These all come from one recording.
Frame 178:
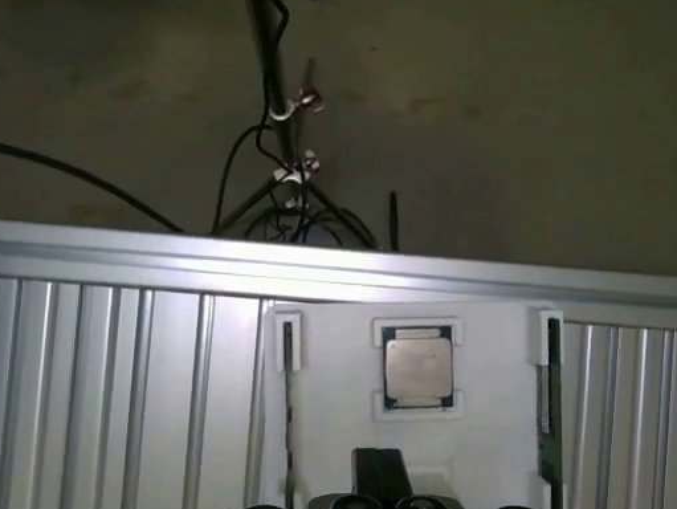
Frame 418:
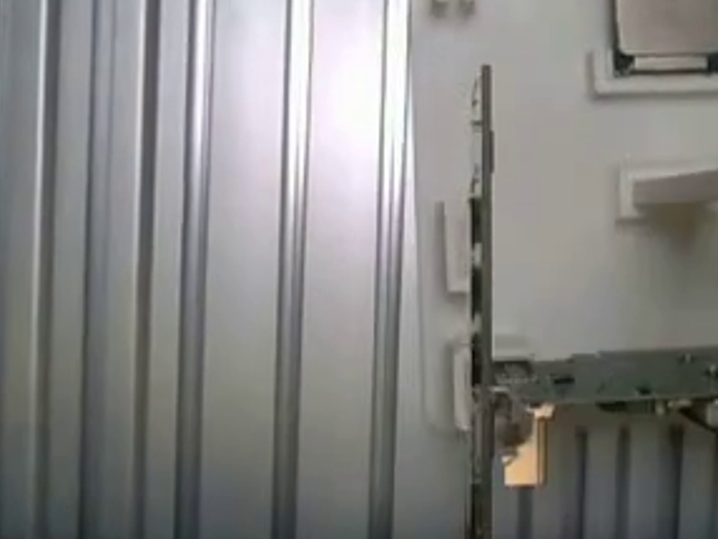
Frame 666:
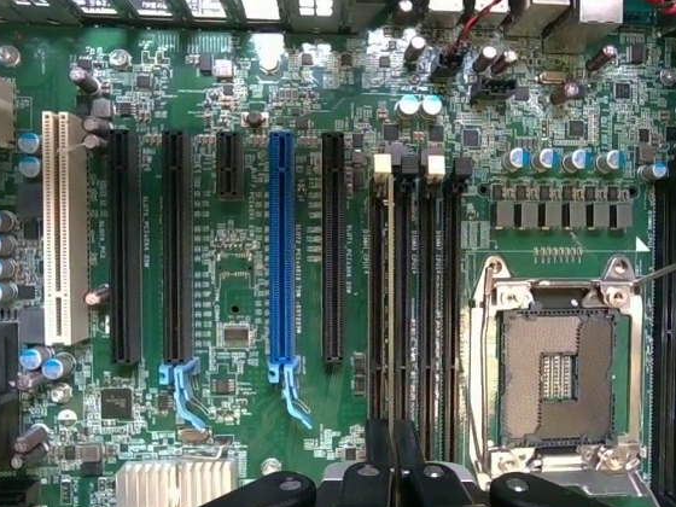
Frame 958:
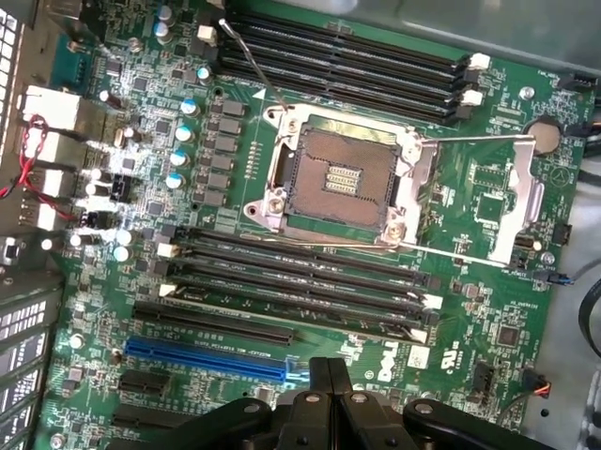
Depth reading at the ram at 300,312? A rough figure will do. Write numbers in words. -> Twenty centimetres
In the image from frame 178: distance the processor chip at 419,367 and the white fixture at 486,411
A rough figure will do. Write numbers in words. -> Six centimetres
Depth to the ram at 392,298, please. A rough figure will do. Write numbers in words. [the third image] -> Nineteen centimetres
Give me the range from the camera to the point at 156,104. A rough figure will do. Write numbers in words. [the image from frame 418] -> Forty centimetres
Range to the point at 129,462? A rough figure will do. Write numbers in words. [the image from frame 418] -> Forty-one centimetres
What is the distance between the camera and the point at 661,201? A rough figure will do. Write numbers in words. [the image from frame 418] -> Thirty-five centimetres
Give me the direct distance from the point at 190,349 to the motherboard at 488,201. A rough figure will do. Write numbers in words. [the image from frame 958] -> Twenty centimetres
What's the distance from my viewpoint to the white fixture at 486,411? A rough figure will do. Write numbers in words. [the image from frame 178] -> Thirty-four centimetres
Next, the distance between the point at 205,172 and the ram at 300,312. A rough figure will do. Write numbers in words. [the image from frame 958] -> Ten centimetres
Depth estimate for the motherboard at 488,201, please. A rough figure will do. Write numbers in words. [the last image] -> Twenty-two centimetres
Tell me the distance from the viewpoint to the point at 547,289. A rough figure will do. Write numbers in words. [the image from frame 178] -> Thirty-six centimetres
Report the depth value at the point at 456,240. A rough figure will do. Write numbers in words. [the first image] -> One hundred twenty-three centimetres
